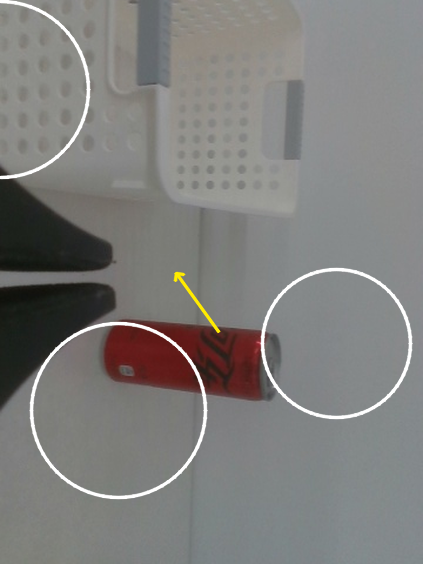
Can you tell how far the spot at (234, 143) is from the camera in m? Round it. approx. 0.51 m
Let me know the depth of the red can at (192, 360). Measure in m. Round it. approx. 0.42 m
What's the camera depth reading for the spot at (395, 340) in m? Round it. approx. 0.56 m
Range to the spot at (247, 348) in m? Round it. approx. 0.41 m
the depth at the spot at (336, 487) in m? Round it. approx. 0.60 m
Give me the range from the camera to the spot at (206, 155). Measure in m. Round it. approx. 0.52 m
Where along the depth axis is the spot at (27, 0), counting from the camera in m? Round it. approx. 0.30 m
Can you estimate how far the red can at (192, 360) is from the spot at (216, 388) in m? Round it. approx. 0.03 m
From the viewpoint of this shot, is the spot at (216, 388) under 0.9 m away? yes
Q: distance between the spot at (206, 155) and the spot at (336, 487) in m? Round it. approx. 0.39 m
